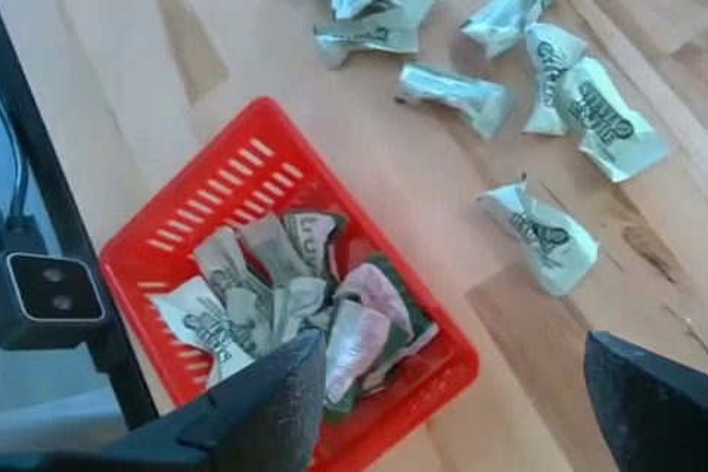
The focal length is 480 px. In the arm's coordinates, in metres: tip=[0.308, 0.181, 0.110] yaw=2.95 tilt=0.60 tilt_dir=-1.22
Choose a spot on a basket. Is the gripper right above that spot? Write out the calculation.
Basket: pixel (202, 192)
Spot straight below the gripper: (527, 342)
Error right in the picture ≈ -0.143 m
Error up in the picture ≈ 0.070 m
Picture right, in the arm's axes = (cos(yaw), sin(yaw)) = (cos(2.95), sin(2.95)) = (-0.982, 0.190)
Picture up, in the arm's axes = (-sin(yaw), cos(yaw)) = (-0.190, -0.982)
Move = error right × picture right + error up × picture up = -0.143 × (-0.982, 0.190) + 0.070 × (-0.190, -0.982) = (0.127, -0.096) m
New position = tip + move = (0.308, 0.181) + (0.127, -0.096) = (0.435, 0.085) m
Distance to move = √(0.127² + (-0.096)²) = 0.159 m
Lined up (within 0.02 m)? 0.159 ≥ 0.02, so no
